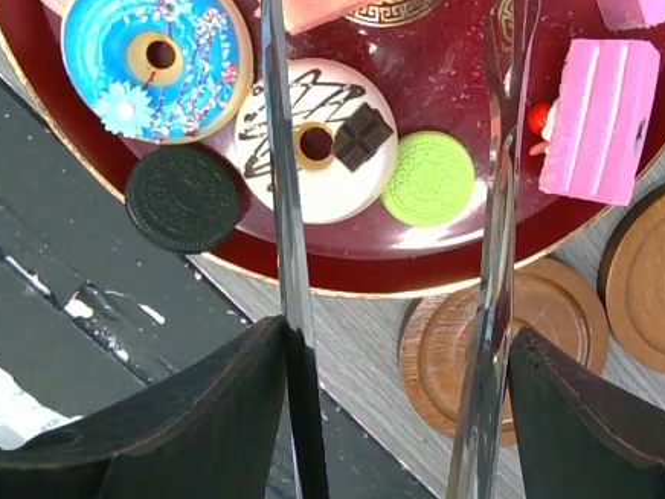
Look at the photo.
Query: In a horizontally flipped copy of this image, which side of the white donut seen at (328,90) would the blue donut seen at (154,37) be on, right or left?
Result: right
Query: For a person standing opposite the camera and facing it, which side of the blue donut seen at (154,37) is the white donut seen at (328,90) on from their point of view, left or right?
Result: left
